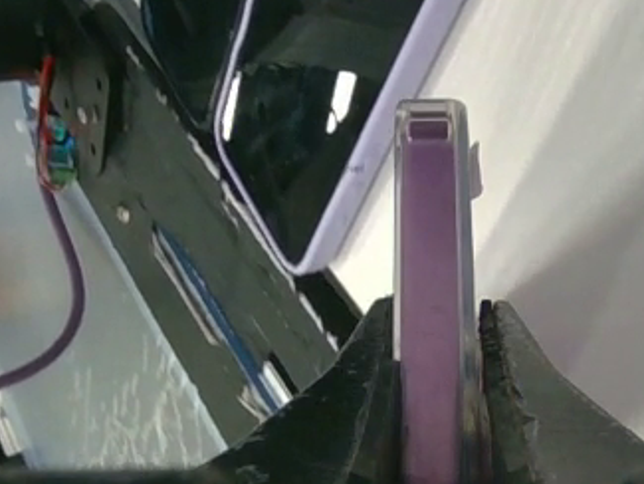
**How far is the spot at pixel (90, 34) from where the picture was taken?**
43.8 cm.

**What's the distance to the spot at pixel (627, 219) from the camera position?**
18.6 cm.

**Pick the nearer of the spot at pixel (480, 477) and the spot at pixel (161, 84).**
The spot at pixel (480, 477).

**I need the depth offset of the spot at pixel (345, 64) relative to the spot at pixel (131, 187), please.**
-19.0 cm.

